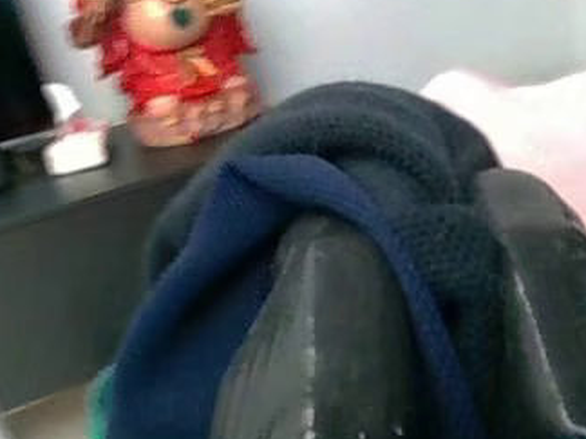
Any idea how far point <554, 315> is from point <478, 280>? [cm] Number only.
0.9
From where the camera stands, is point <181, 8> or point <554, 315> closer?
point <554, 315>
Of point <102, 17> and point <478, 280>, which has the smaller depth?
point <478, 280>
How much distance separates the camera from point <561, 298>? [cm] Number only.
6.3
Tell me the distance from the camera to point <395, 277>. [cm] Number only.
6.9
What distance separates point <447, 335> from the camera? [cm] Number only.
6.6
Estimate, in the real 3D scene, the distance from point <181, 8> to point <395, 277>. [cm] Number only.
147.5
